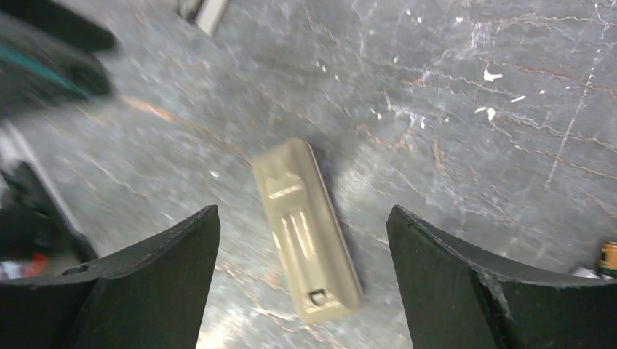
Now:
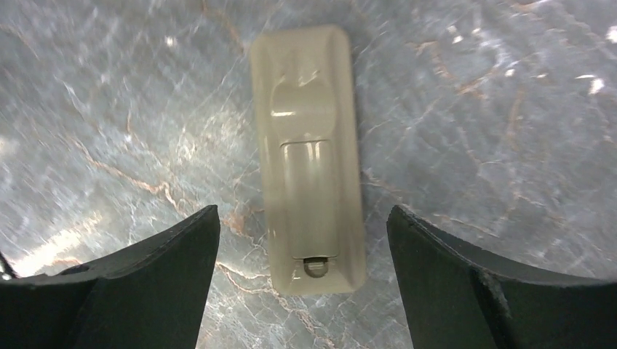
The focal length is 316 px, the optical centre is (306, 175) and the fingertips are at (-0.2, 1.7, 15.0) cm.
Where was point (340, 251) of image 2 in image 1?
[332, 282]
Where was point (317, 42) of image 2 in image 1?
[284, 150]
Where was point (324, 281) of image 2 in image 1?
[328, 306]
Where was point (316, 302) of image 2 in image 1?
[339, 331]
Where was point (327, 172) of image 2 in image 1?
[310, 228]
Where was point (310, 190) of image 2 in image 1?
[303, 242]
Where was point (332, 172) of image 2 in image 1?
[313, 227]
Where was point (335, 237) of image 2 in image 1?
[326, 272]
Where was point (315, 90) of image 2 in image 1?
[289, 178]
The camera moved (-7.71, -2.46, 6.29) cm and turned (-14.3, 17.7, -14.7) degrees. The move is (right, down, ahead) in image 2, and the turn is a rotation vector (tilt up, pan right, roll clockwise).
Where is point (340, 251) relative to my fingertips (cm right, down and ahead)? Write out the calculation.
Match in image 1: (332, 282)
Lens distortion: small
With the camera's turn undone = (332, 282) rotated by (14.3, -17.7, 14.7) degrees = (217, 192)
Parallax in x = 217 − 340 = -123 px
Pixels from centre = 217 − 306 = -89 px
Depth = (focal length × move right − pixels from centre × move ahead) ÷ parallax = (316 × (-7.71) − (-89) × 6.29) ÷ (-123) = (-2436.36 − (-559.81)) ÷ (-123) = -1876.55 ÷ (-123) = 15.3 cm
Right of the camera = (x − centre x) × depth ÷ focal length = (340 − 306) × 15.3 ÷ 316 = 1.6 cm
Down from the camera = (y − centre y) × depth ÷ focal length = (251 − 175) × 15.3 ÷ 316 = 3.7 cm
From the fingertips = (right, down, depth) − fingertips = (1.6, 3.7, 15.3) − (-0.2, 1.7, 15.0) = (1.8, 2.0, 0.3) cm
Between the fingers? maybe
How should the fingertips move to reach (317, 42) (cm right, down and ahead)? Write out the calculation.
Match in image 1: (284, 150)
Lens distortion: small
With the camera's turn undone = (284, 150) rotated by (14.3, -17.7, 14.7) degrees = (196, 43)
Parallax in x = 196 − 317 = -121 px
Pixels from centre = 196 − 306 = -110 px
Depth = (focal length × move right − pixels from centre × move ahead) ÷ parallax = (316 × (-7.71) − (-110) × 6.29) ÷ (-121) = (-2436.36 − (-691.9)) ÷ (-121) = -1744.46 ÷ (-121) = 14.4 cm
Right of the camera = (x − centre x) × depth ÷ focal length = (317 − 306) × 14.4 ÷ 316 = 0.5 cm
Down from the camera = (y − centre y) × depth ÷ focal length = (42 − 175) × 14.4 ÷ 316 = -6.1 cm
From the fingertips = (right, down, depth) − fingertips = (0.5, -6.1, 14.4) − (-0.2, 1.7, 15.0) = (0.7, -7.8, -0.6) cm
Between the fingers? no
